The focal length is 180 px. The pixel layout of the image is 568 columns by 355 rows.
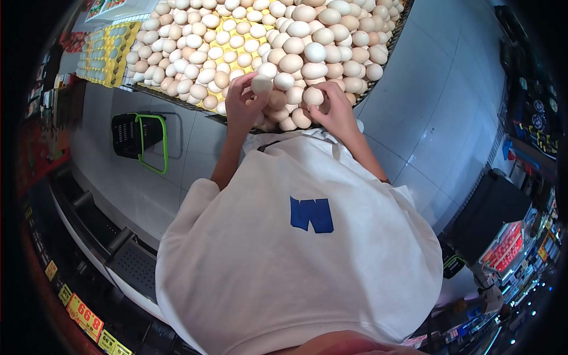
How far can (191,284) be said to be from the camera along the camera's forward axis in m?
0.142

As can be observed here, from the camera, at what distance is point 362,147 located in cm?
34.7

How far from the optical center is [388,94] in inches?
43.70

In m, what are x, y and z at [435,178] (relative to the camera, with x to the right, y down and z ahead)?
(1.412, -0.030, 1.380)

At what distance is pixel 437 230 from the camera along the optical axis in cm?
166.3

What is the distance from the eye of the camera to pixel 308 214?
0.694 ft

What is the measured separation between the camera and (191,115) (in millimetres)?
1259

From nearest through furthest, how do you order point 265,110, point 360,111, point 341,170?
point 341,170
point 265,110
point 360,111

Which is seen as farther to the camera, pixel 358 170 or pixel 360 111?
pixel 360 111

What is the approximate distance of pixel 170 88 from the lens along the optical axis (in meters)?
0.393

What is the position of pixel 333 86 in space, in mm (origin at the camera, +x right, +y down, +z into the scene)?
(77, -178, 299)

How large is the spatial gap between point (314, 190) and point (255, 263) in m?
0.119

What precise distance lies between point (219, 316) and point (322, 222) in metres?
0.152

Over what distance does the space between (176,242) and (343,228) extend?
202mm

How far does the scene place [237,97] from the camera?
29.8cm

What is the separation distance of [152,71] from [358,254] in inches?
26.19

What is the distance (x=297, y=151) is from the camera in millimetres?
321

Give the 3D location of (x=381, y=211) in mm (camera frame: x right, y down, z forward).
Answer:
(112, 38, 207)

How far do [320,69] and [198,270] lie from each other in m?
0.396

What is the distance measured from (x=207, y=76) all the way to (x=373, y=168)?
47.3 centimetres

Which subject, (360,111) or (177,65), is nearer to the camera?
(177,65)

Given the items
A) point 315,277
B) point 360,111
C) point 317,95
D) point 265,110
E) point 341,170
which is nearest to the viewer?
point 315,277
